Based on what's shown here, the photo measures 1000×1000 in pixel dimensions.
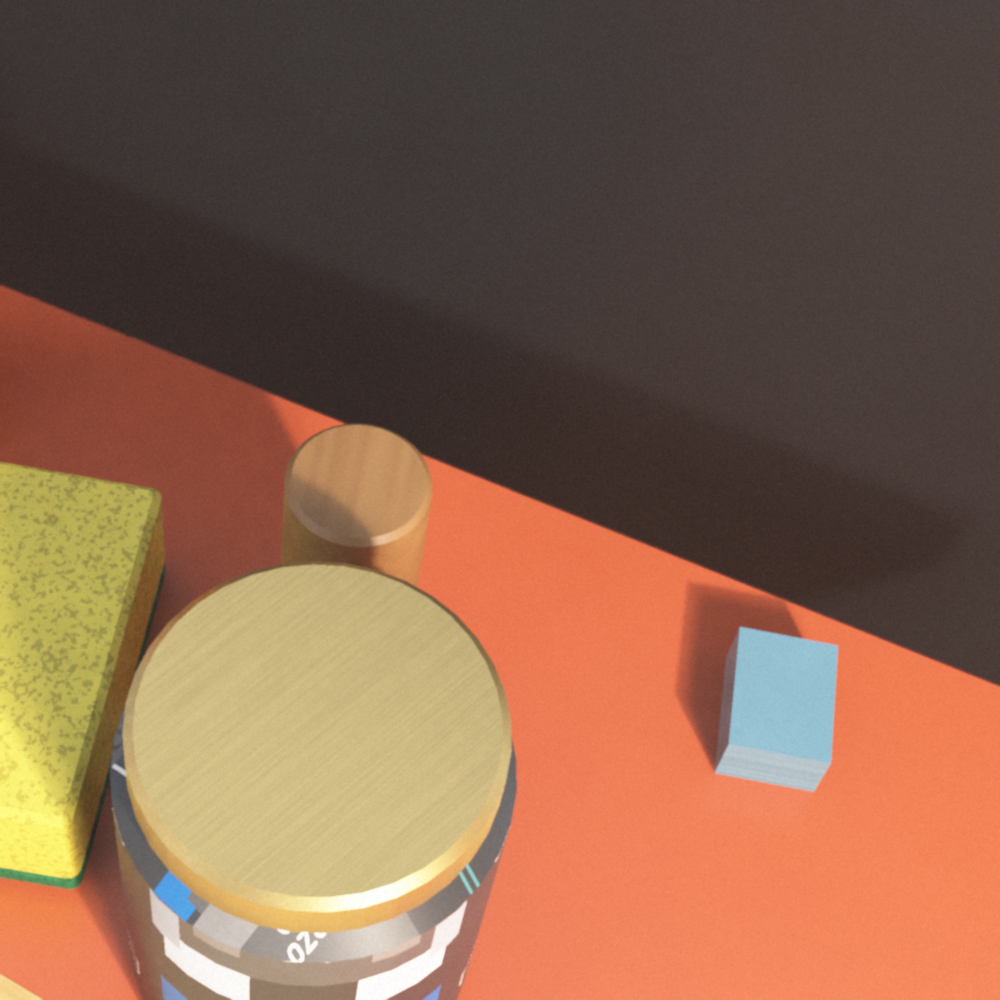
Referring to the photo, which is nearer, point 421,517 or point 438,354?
point 421,517

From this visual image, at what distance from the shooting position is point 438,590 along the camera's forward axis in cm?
53.4

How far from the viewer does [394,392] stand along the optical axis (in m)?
0.858

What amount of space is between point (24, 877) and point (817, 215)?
14.22 inches

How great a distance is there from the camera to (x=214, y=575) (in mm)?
528

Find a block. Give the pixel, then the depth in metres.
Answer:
(777, 709), 0.506 metres

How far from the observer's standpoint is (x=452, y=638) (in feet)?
1.286

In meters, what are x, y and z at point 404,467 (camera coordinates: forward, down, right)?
(0.448, -0.007, -0.022)

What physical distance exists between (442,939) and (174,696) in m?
0.074

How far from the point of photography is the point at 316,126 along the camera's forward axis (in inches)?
29.22

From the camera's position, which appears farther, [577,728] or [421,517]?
[577,728]

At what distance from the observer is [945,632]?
2.758 feet

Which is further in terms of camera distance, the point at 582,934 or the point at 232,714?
the point at 582,934

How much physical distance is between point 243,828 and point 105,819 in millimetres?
133

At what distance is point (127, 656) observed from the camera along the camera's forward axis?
0.484m

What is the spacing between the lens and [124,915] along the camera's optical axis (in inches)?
18.65

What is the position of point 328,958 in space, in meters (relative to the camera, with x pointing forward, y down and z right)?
(0.373, 0.088, -0.033)
